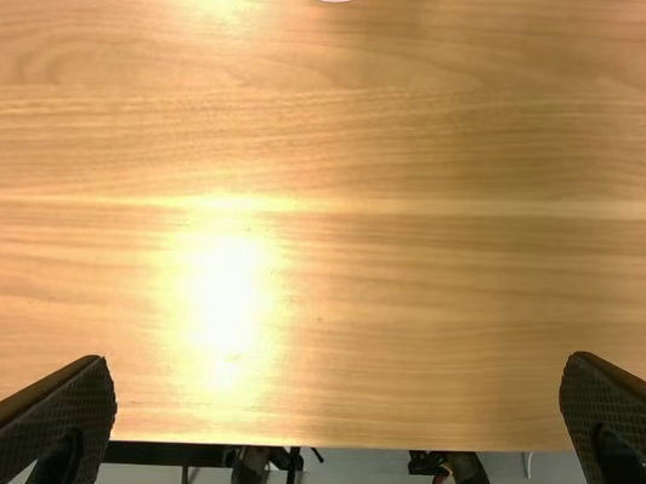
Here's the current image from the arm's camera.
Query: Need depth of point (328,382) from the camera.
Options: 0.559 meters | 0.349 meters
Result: 0.349 meters
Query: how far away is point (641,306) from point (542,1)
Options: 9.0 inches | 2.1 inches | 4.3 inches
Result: 9.0 inches
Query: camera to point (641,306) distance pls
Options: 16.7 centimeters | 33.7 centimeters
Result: 33.7 centimeters
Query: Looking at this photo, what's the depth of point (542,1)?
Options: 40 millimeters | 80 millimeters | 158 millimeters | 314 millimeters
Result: 314 millimeters
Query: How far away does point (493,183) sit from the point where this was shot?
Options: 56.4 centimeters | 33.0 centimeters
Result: 33.0 centimeters
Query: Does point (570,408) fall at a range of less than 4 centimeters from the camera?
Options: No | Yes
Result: No
